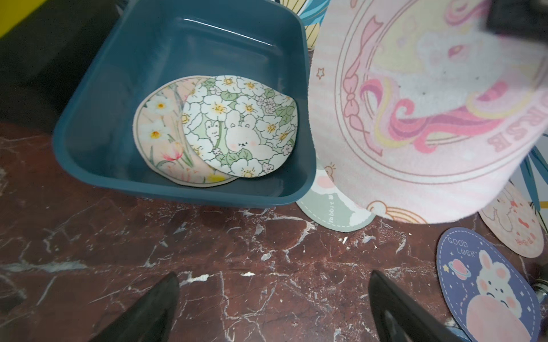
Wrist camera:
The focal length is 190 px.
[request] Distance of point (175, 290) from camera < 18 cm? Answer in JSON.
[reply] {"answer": true}
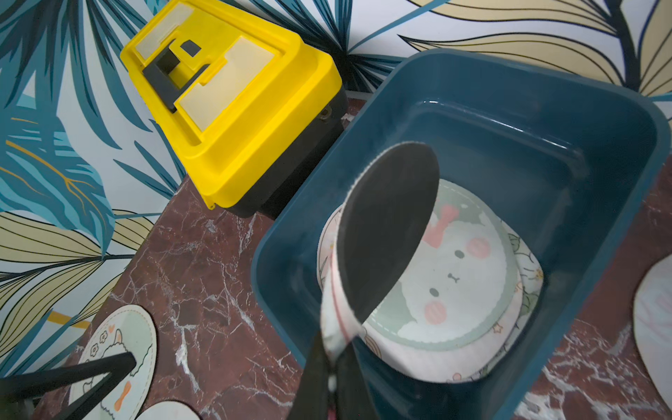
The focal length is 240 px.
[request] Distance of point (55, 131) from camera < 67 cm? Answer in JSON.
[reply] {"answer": true}
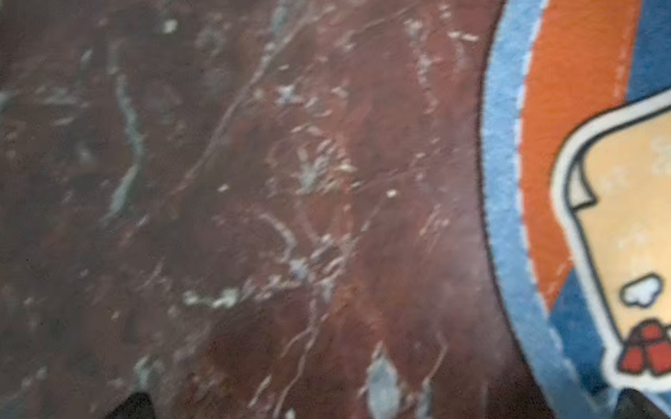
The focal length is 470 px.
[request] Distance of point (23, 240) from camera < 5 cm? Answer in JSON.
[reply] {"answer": false}
